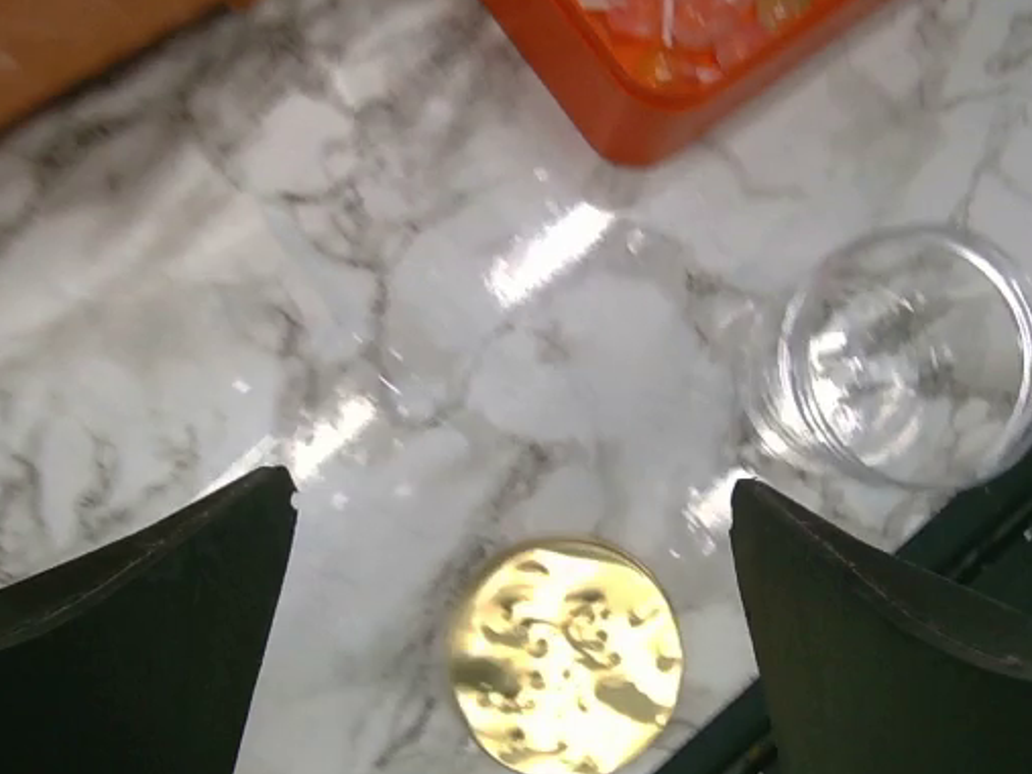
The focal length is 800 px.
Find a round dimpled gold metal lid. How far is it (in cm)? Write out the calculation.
Pixel: (562, 644)
Opposite edges: (499, 560), (631, 758)
Apparent size = √((631 − 499)² + (758 − 560)²) = 238 px
Actual size ≈ 8.4 cm
Distance from the camera = focal length × actual size / apparent size = 800 × 8.4 / 238 = 28.2 cm
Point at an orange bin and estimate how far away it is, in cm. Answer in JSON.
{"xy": [636, 119], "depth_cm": 25.9}
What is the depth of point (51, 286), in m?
0.280
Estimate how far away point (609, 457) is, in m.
0.292
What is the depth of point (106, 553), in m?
0.105
